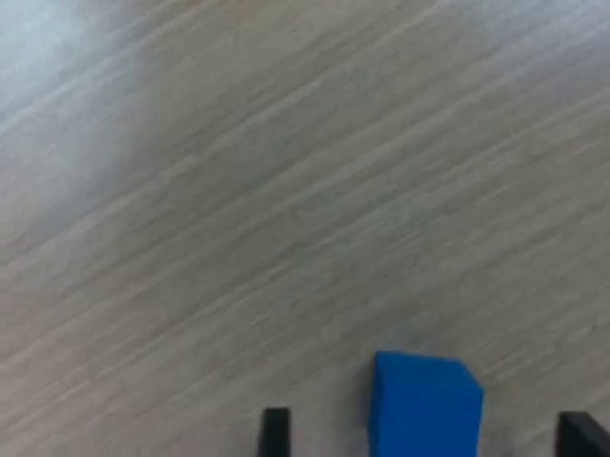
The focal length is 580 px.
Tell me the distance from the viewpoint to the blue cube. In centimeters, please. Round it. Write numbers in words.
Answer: Fifteen centimetres
